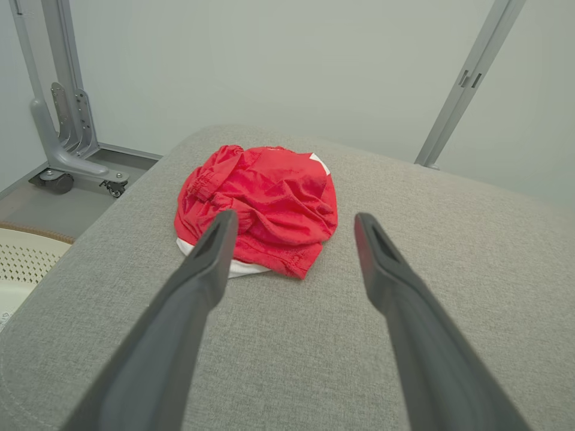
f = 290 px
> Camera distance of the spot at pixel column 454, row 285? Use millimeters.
302 millimeters
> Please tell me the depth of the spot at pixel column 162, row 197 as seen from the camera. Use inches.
13.3 inches
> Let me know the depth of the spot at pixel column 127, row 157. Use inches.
34.5 inches
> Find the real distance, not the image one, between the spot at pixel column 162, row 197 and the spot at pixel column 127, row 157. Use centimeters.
65.9 centimeters
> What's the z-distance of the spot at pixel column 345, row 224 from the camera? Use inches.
13.5 inches
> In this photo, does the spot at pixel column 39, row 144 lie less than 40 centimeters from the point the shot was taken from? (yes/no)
no
